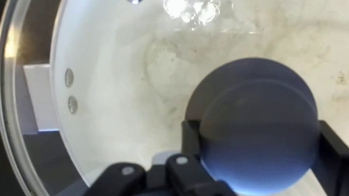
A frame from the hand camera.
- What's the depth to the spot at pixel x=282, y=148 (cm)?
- 14.7 cm
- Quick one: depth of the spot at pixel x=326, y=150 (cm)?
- 14.3 cm
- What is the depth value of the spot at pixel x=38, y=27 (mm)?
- 195 mm
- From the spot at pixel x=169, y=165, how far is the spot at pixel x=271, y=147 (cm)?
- 5.0 cm
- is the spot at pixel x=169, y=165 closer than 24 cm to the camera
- yes
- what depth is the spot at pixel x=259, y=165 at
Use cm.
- 14.8 cm
